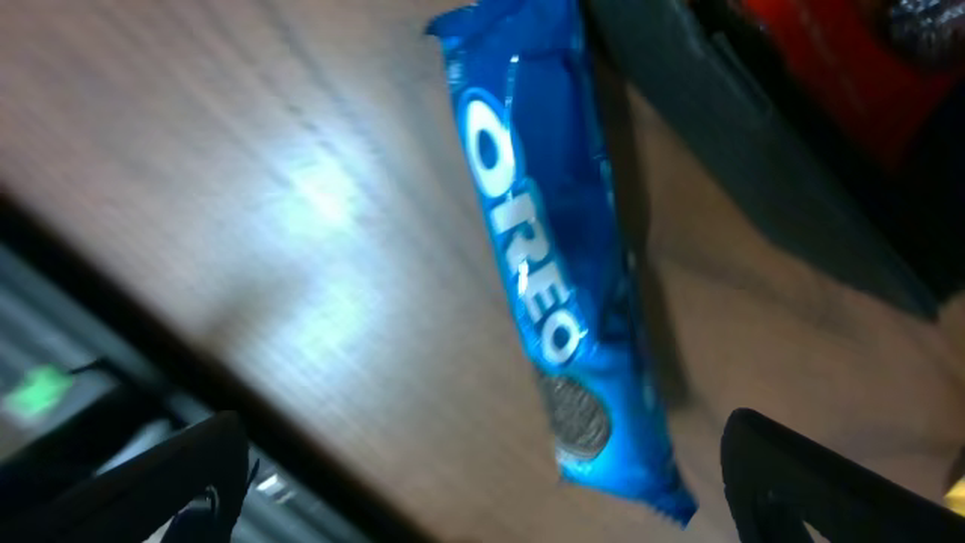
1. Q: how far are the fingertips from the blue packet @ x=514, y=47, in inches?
4.2
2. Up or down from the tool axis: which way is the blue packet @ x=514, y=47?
up
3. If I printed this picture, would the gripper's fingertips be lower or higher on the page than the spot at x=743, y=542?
higher
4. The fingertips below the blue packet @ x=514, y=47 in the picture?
yes
